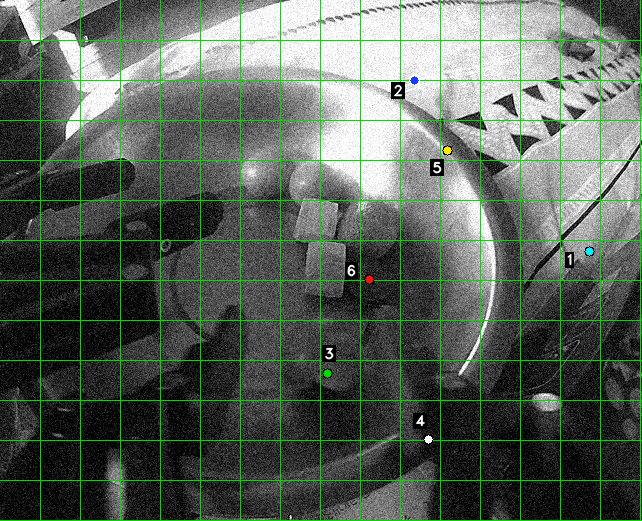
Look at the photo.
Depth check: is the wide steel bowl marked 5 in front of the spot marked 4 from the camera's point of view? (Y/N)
N
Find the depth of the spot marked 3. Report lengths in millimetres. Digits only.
145
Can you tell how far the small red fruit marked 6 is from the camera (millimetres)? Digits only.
206
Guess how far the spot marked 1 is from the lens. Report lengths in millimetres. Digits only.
229
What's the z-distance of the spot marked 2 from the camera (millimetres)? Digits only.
353
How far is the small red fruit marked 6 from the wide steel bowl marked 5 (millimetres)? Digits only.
96
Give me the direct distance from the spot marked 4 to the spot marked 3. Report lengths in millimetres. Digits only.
79
